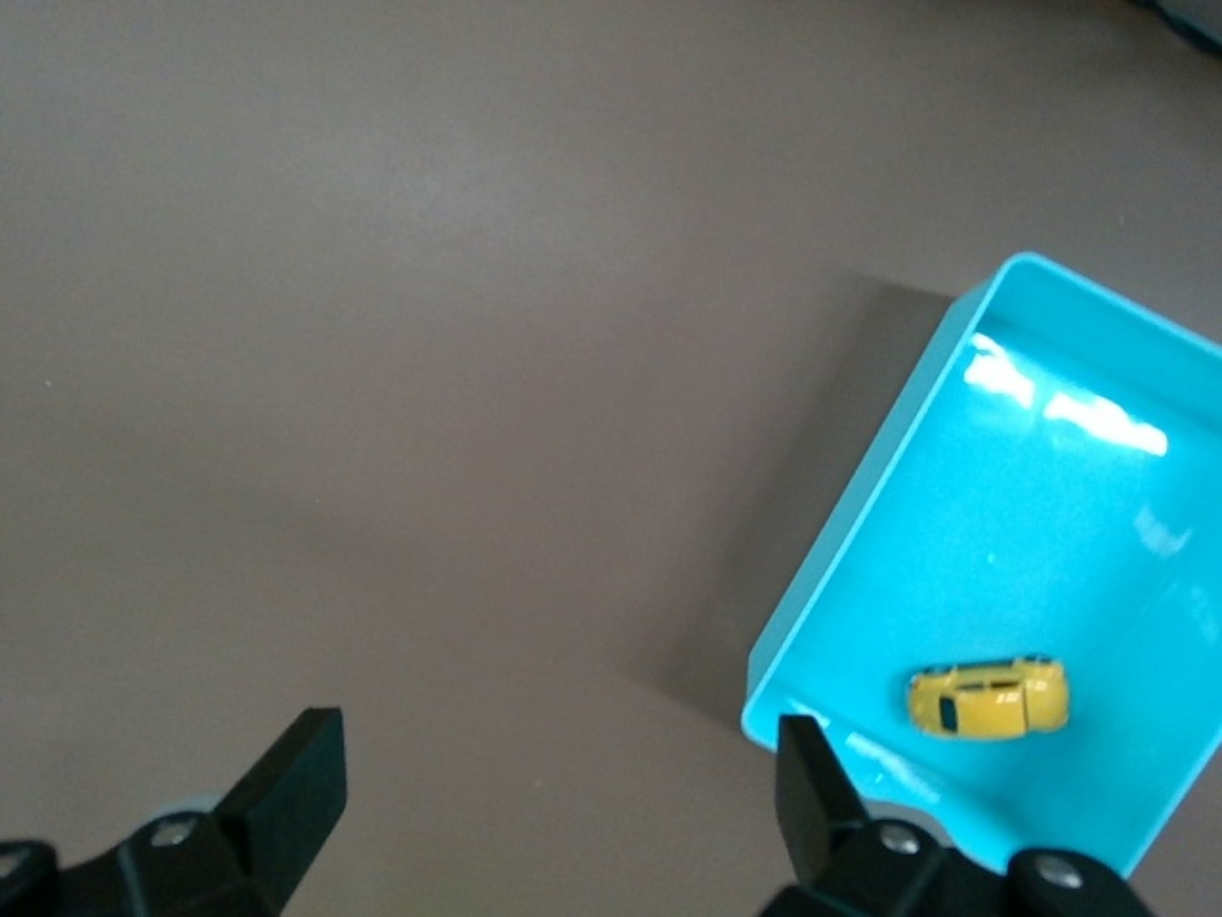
Prompt: Please work out how wide the yellow beetle car is. [centimeters]
Response: 4.9 cm

Prompt: What's the end-to-end length of the yellow beetle car, in centimeters?
Response: 10.3 cm

Prompt: What distance is there between the turquoise bin at pixel (x=1028, y=507) and the yellow beetle car at pixel (x=1007, y=698), in centimeters?
Response: 13.0 cm

